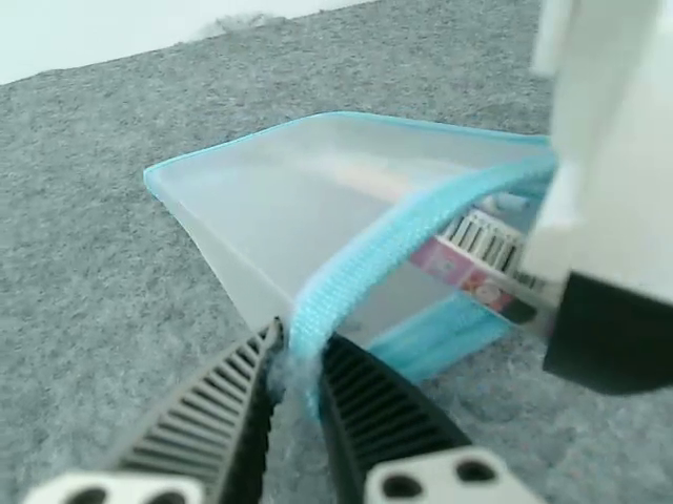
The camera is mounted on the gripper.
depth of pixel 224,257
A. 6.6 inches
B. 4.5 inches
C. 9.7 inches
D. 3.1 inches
C
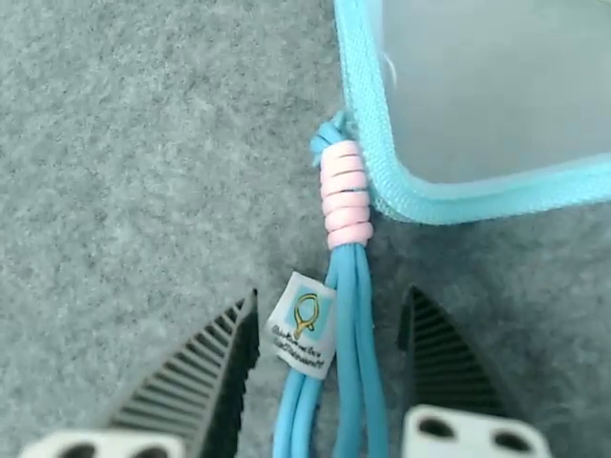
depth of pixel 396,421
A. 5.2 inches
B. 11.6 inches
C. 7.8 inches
A
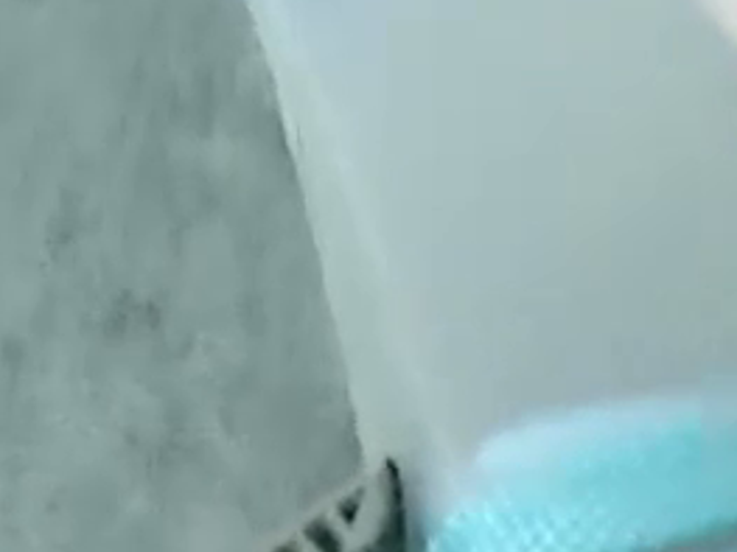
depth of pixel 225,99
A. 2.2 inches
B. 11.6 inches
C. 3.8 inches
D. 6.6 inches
B
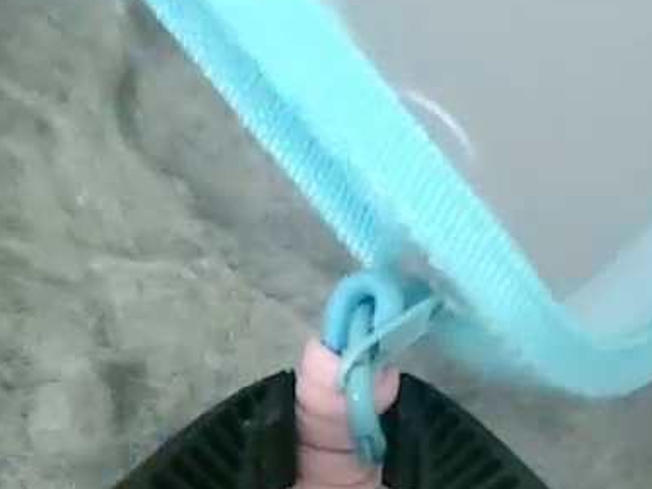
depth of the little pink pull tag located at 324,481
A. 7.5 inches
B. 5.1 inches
B
